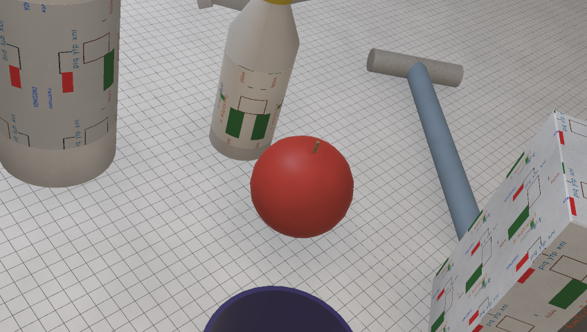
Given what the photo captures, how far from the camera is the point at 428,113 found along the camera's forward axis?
57.7 centimetres

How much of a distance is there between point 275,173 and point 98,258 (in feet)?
0.448

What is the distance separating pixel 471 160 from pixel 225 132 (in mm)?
261

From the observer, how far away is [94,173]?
1.424 ft

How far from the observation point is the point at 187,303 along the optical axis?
38.0 centimetres

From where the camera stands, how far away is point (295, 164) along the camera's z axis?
0.399 m

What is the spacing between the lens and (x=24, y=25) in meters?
0.326

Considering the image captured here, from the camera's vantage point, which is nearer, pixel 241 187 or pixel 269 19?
pixel 269 19

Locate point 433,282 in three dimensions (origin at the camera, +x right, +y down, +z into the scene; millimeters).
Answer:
(111, 92, 441)

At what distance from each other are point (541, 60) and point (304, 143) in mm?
514

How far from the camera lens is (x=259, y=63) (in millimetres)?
421

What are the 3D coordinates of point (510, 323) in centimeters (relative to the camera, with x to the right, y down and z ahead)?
(12.2, 8.9, 31.4)

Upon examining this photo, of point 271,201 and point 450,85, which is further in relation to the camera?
point 450,85

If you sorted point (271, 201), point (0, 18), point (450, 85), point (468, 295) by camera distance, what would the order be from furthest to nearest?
point (450, 85)
point (271, 201)
point (468, 295)
point (0, 18)

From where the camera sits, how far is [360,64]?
0.655 meters

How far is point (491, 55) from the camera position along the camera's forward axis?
2.470 feet

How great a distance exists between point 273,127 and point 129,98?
0.140 m

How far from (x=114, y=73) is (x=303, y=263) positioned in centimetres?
19.7

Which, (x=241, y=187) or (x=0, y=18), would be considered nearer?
(x=0, y=18)

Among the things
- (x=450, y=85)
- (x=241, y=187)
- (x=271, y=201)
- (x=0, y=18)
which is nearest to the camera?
(x=0, y=18)

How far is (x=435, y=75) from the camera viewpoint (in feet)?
2.120

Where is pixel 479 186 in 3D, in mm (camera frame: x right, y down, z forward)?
(182, 20, 546)

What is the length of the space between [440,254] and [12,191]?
0.340 meters
